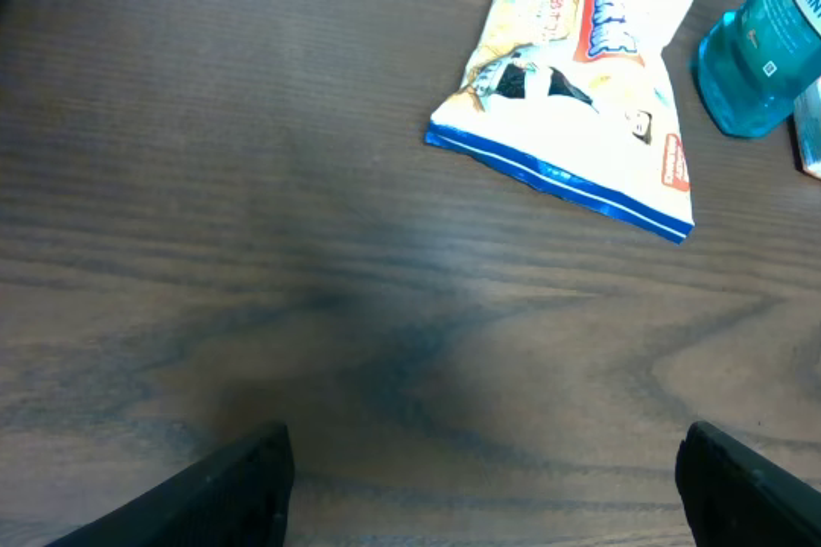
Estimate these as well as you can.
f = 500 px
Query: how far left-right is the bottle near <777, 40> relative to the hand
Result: I'd say 156 mm right.
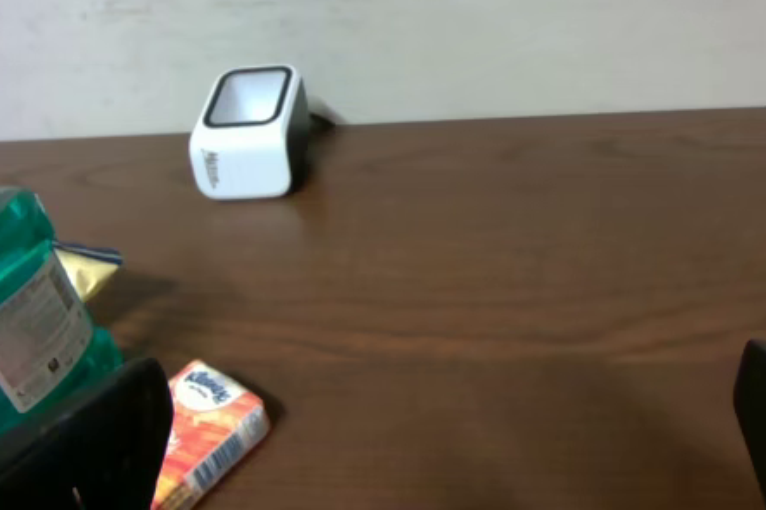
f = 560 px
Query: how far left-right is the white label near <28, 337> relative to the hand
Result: I'd say 196 mm left.
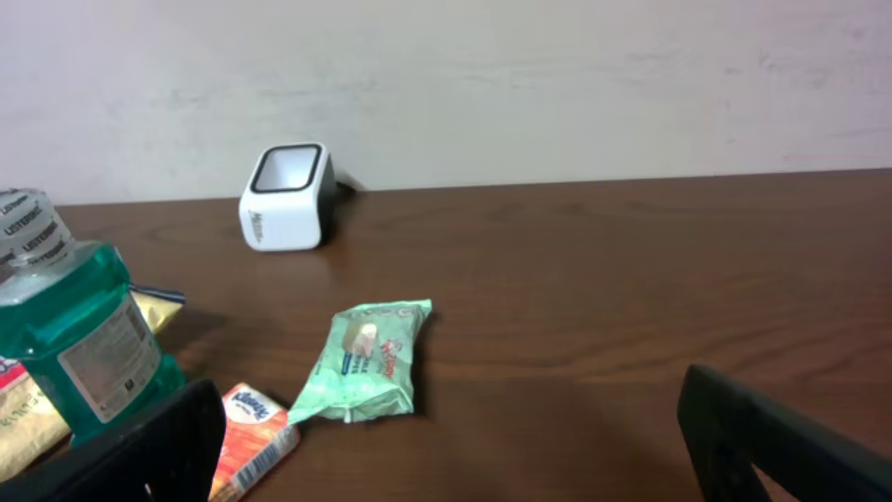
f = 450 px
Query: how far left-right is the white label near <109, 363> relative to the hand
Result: I'd say 196 mm left.
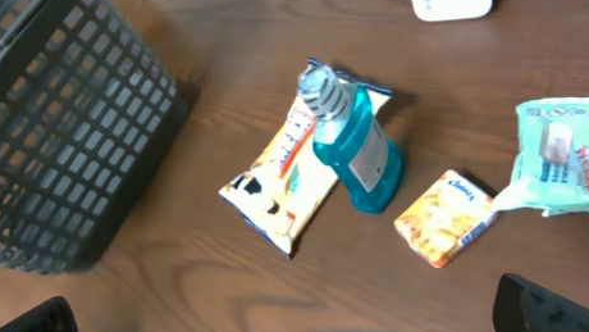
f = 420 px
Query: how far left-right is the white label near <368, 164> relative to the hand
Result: I'd say 85 mm right.
